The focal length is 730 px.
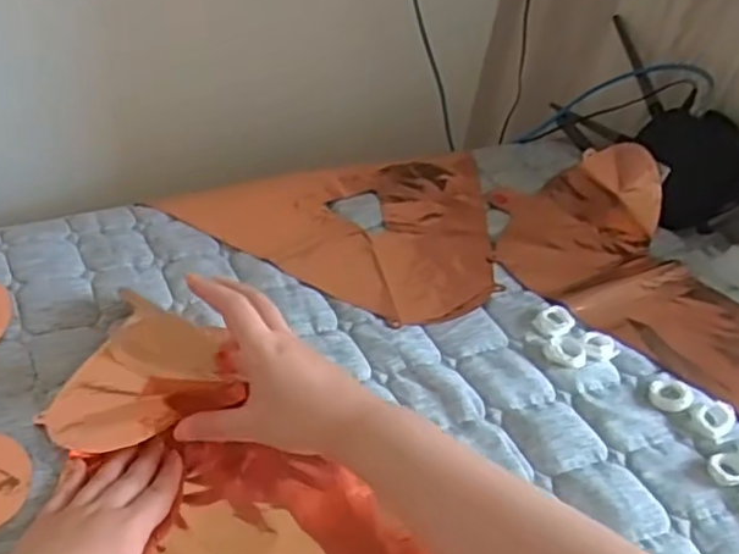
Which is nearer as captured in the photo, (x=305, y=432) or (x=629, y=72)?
(x=305, y=432)

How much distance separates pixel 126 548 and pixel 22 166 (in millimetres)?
666

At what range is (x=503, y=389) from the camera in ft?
1.953

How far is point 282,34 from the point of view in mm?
973

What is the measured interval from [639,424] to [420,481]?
0.249 metres

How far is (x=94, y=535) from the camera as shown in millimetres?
409

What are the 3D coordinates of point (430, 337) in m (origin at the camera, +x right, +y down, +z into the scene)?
(0.049, 0.055, 0.639)

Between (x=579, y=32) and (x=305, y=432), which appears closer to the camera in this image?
(x=305, y=432)

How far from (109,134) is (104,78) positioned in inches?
2.76

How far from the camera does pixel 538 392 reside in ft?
1.968

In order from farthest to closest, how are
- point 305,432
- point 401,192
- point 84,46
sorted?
point 84,46
point 401,192
point 305,432

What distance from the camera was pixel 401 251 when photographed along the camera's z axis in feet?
2.388

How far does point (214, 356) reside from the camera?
0.556 meters

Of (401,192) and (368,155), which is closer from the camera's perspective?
(401,192)

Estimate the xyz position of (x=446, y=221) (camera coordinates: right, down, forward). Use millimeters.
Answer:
(73, -52, 776)

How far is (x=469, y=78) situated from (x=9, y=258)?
0.703 metres

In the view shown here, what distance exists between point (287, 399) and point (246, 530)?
9.2cm

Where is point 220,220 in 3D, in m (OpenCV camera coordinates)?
(-0.175, -0.063, 0.843)

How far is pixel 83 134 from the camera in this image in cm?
95.2

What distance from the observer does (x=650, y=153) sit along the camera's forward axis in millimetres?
813

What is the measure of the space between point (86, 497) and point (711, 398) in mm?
476

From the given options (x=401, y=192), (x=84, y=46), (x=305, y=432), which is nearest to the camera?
(x=305, y=432)

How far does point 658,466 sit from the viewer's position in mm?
557
